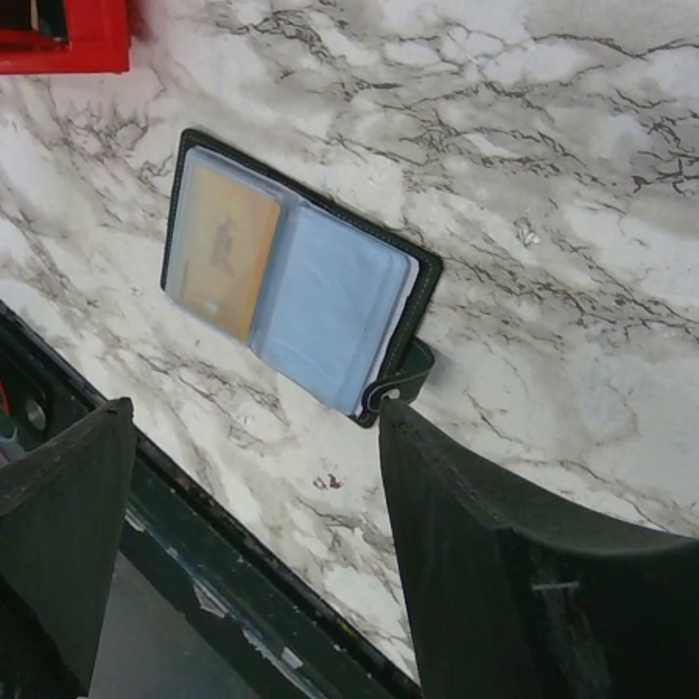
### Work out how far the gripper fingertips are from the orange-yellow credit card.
about 7.4 inches

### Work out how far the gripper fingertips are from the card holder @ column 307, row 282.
about 6.4 inches

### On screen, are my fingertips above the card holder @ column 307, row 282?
no

